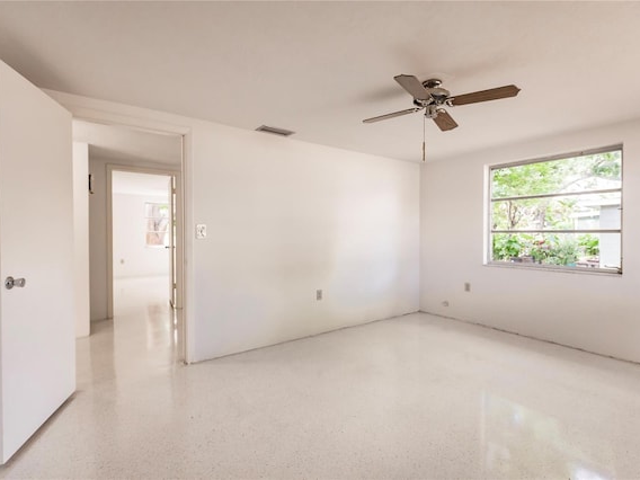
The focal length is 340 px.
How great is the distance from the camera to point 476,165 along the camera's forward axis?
4.25 meters

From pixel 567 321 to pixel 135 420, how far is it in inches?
157

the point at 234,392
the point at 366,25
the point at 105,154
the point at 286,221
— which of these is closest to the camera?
the point at 366,25

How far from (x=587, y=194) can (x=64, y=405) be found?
4.88 meters

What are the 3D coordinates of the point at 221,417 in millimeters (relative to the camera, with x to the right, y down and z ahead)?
(-632, 1143, 2196)

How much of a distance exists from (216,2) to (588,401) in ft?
10.9

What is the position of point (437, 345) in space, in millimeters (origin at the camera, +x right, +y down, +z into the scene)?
(1242, 1108, 3526)

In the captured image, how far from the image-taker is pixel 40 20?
169cm

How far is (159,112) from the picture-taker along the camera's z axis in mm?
2896

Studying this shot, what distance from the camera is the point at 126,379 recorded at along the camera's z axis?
2.77 m

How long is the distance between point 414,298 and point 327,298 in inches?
63.0

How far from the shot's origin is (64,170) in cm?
232

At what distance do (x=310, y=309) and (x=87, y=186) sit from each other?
2.94 meters

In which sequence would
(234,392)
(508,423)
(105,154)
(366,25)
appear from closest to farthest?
(366,25), (508,423), (234,392), (105,154)

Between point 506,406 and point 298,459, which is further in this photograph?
point 506,406

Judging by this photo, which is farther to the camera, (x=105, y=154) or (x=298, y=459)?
(x=105, y=154)

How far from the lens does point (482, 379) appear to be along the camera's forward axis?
8.90ft

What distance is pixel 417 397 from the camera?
242cm

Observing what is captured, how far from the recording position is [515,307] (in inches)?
154

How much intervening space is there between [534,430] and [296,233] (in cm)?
265

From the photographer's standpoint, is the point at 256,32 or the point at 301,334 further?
the point at 301,334

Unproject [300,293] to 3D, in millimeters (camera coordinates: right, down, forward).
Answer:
(-218, 603, 3820)

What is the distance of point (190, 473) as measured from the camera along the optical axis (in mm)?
1694
